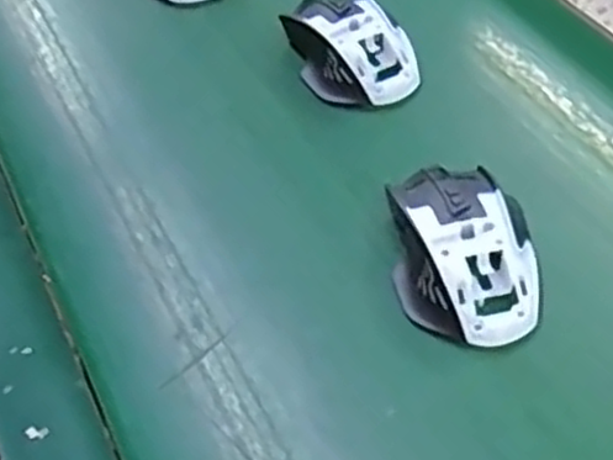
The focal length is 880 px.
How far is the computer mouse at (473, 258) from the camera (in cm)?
46.4
